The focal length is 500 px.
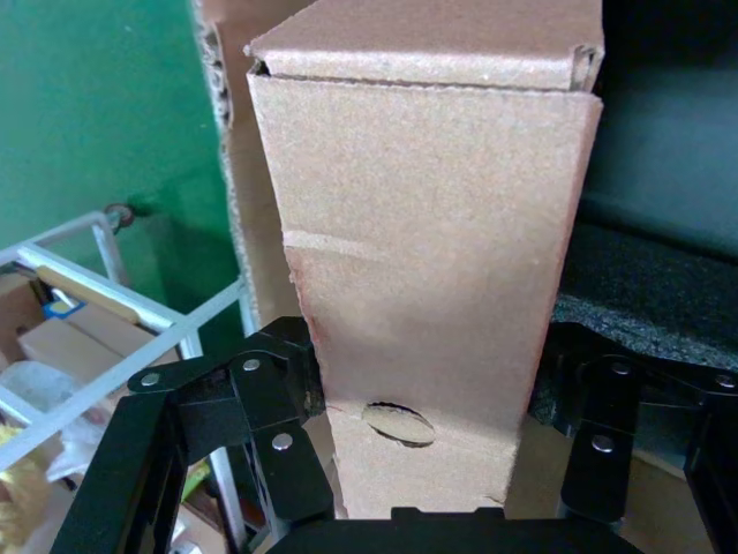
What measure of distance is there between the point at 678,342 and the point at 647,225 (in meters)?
0.098

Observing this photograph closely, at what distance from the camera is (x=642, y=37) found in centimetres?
27.3

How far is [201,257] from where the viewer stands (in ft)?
4.072

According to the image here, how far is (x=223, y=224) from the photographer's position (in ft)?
3.662

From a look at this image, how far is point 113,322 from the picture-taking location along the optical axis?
40.71 inches

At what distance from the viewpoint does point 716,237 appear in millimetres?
291

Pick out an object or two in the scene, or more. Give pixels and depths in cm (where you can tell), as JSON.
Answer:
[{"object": "small cardboard box", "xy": [427, 241]}, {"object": "black foam", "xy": [720, 323], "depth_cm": 24.6}]

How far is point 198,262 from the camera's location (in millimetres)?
1257

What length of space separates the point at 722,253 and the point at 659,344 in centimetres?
8.9

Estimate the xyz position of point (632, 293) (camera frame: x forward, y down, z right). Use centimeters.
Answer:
(27.0, 0.9, 14.4)

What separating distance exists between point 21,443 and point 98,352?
211 millimetres

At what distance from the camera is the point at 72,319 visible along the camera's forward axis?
1.035 m

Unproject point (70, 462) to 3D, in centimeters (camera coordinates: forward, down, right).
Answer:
(90.4, 33.4, -53.7)

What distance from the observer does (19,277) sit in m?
1.126

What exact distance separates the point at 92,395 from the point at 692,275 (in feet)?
2.984
